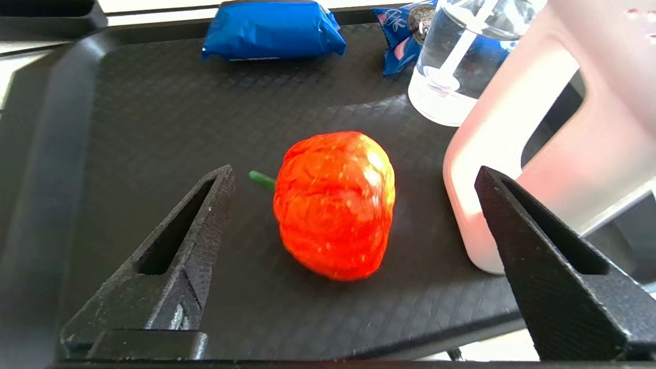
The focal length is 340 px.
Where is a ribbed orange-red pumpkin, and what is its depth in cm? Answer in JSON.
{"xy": [335, 193], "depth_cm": 15.0}
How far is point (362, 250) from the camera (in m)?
0.161
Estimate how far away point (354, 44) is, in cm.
31.6
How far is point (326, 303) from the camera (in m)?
0.196
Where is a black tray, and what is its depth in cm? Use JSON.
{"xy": [128, 117], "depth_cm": 25.2}
